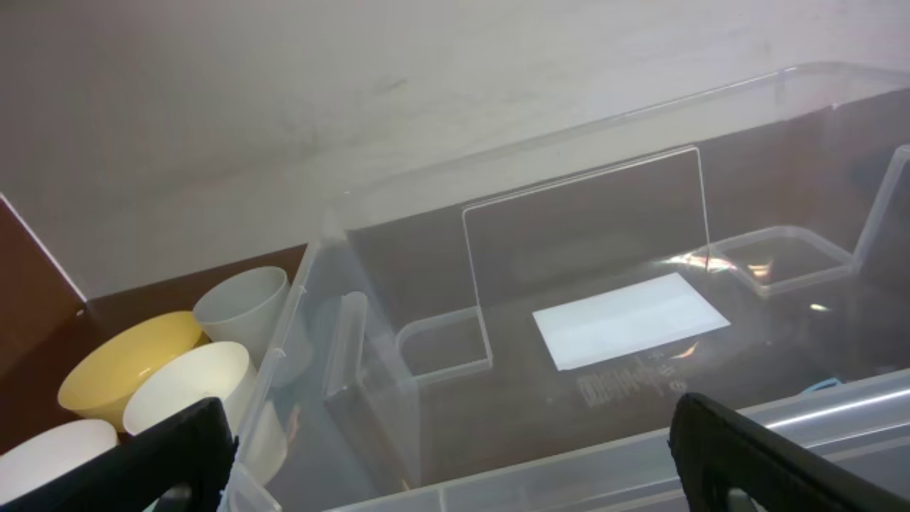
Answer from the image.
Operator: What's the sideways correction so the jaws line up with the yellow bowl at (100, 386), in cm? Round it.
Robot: 31 centimeters left.
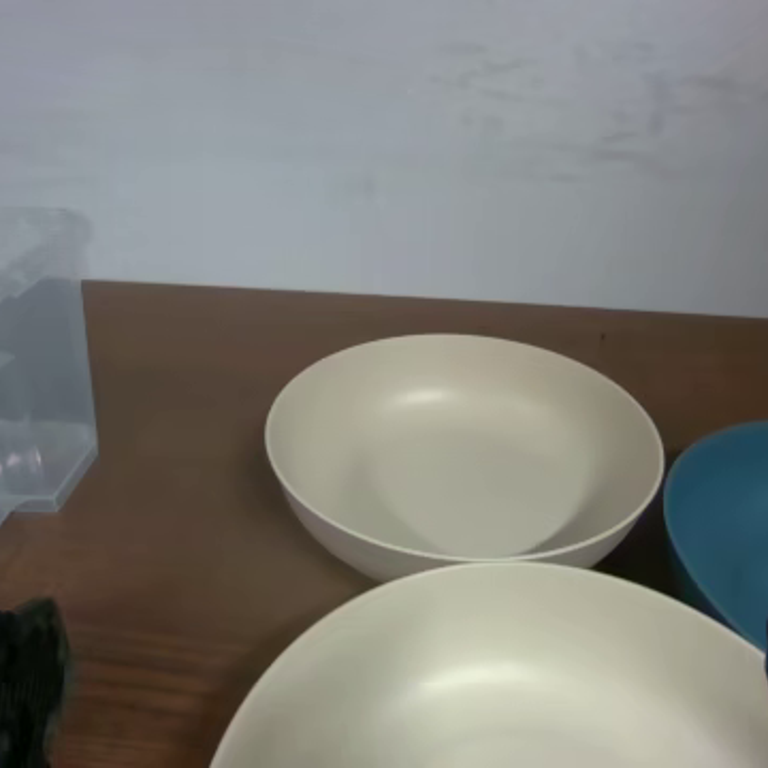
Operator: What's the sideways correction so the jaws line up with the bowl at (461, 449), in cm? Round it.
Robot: 3 centimeters right.
